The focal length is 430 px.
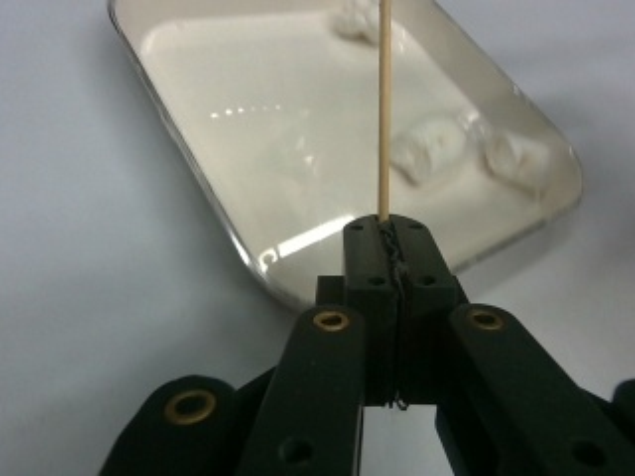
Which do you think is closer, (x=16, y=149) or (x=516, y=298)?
(x=16, y=149)

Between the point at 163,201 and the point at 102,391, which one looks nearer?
the point at 102,391

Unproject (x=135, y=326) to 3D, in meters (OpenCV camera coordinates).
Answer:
(-0.046, 0.023, 0.112)

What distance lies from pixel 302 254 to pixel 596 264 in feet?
0.411

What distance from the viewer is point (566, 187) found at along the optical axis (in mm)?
173

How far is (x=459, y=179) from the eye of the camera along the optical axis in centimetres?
17.2

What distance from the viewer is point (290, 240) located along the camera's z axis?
136mm

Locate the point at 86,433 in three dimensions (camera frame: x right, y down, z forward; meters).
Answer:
(-0.051, 0.043, 0.098)

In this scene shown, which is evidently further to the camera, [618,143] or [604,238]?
[618,143]

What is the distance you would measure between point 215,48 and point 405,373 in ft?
0.493

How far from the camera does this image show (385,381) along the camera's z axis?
75mm

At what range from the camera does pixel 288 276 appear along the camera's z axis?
130mm

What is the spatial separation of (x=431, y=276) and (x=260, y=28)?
6.06 inches

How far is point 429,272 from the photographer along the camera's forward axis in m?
0.078

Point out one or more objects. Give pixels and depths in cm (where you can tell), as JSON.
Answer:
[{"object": "thin wooden skewer", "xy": [381, 110]}, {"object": "shallow white tray", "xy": [239, 110], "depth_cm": 16.0}]

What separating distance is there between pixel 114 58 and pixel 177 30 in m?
0.028

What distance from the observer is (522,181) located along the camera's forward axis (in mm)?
180

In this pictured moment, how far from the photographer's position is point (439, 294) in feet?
0.242
